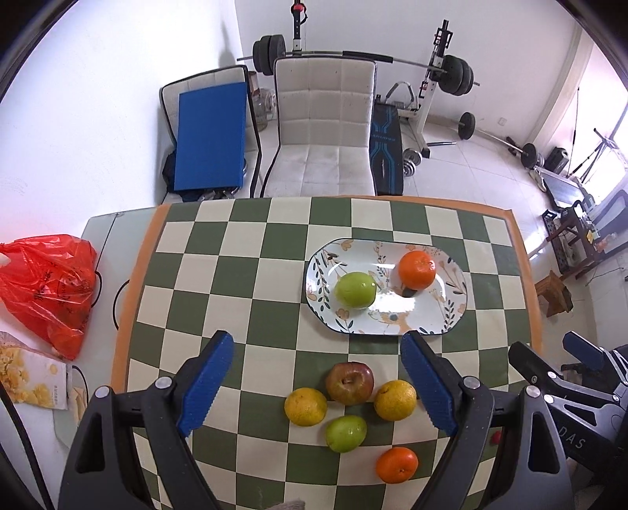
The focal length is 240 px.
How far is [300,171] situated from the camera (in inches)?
36.27

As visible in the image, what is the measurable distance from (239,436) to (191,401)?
1.047 feet

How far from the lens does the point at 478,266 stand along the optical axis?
1.340 feet

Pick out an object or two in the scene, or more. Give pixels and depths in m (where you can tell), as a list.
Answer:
- green apple (355, 289): 0.333 m
- white chair (324, 130): 0.925 m
- red plastic bag (47, 288)
- snack packet (31, 379)
- patterned oval plate (432, 318): 0.360 m
- red apple (349, 383): 0.283 m

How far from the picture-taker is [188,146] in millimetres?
776

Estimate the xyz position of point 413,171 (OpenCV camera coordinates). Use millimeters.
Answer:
(639, -624, 1403)

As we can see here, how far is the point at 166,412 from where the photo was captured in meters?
0.057

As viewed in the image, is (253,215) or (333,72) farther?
(333,72)

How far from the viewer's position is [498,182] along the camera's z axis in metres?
1.537

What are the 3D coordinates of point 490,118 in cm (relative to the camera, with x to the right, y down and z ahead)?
(177.7, -150.7, 160.2)

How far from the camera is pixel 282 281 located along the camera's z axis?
40.1 centimetres

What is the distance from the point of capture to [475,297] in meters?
0.383

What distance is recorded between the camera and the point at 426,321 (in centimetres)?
35.7

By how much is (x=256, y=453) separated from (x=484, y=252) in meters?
0.571

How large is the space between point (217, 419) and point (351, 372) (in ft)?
0.750

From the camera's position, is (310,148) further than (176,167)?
Yes

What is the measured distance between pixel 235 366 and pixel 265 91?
2.015 meters

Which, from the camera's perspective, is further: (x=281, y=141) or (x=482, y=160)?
(x=482, y=160)
